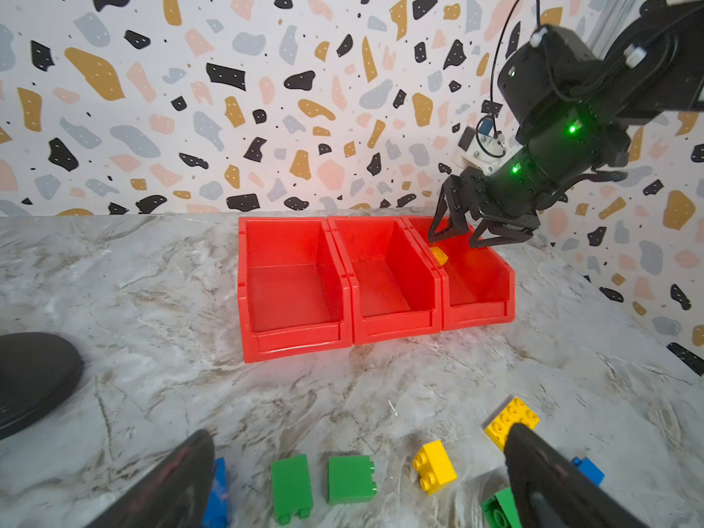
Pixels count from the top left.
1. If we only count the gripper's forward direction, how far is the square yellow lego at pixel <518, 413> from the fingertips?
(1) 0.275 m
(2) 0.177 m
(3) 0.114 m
2
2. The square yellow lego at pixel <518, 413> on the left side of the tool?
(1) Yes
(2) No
2
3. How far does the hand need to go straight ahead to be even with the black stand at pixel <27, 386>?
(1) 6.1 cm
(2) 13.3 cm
2
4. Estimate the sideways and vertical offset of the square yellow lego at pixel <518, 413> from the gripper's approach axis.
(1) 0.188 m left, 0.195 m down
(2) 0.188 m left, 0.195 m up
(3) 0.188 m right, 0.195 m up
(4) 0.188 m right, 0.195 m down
4
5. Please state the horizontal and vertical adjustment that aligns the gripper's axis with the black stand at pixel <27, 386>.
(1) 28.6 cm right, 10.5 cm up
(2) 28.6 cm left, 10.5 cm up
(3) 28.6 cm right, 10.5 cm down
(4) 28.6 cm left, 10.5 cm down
4
